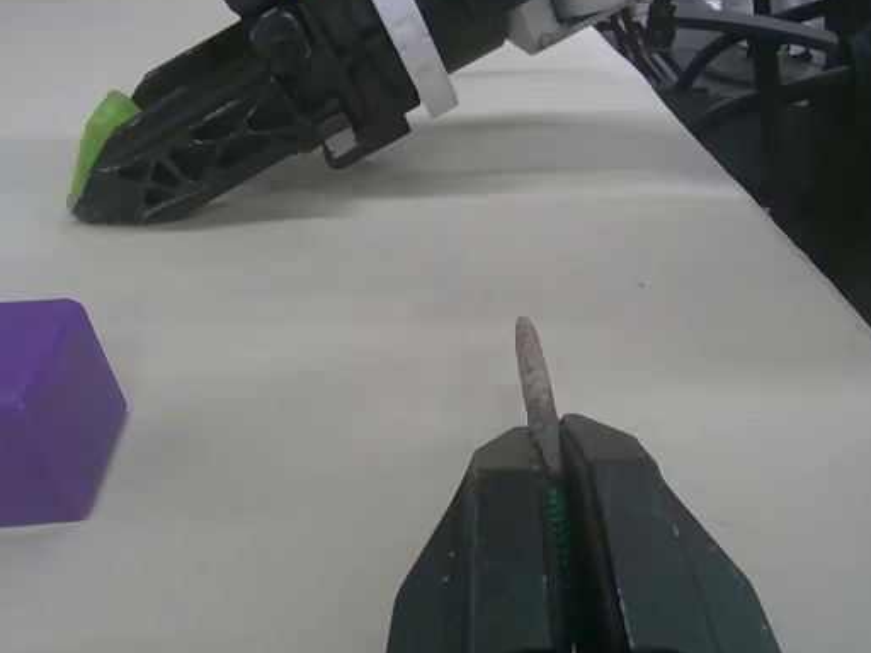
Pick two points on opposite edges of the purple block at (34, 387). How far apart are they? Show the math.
Physical size ≈ 4.0 cm
Edges: (34, 301), (34, 522)
Size in pixels = 522 − 301 = 221 px
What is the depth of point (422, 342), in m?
0.162
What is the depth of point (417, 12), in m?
0.185
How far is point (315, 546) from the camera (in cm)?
11.7
